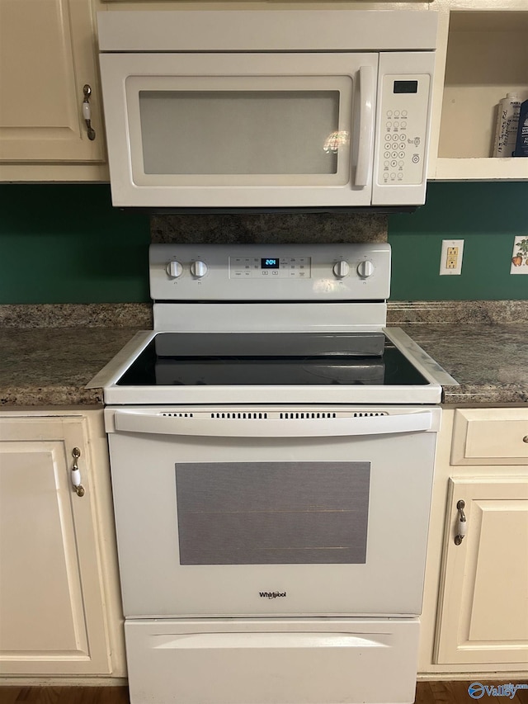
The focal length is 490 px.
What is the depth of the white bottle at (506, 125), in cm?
139.6
